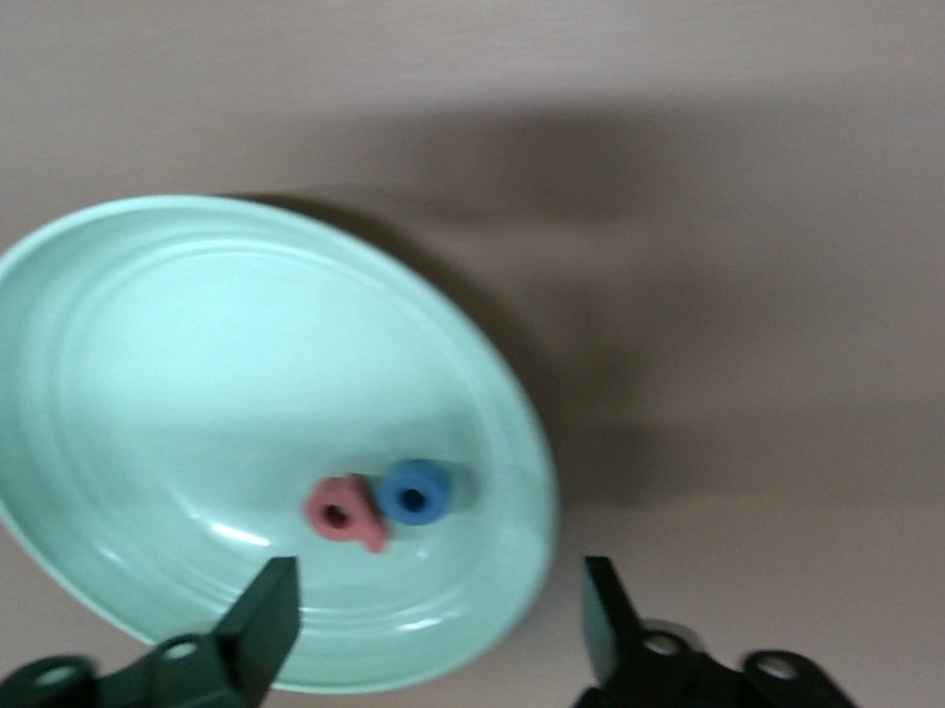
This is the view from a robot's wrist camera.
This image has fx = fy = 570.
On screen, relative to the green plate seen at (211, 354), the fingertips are lower.
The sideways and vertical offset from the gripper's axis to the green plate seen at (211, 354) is 0.08 m left and 0.06 m up.
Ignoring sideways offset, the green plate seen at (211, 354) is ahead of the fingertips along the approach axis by 0.03 m.
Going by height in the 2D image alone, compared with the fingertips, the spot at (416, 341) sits higher.
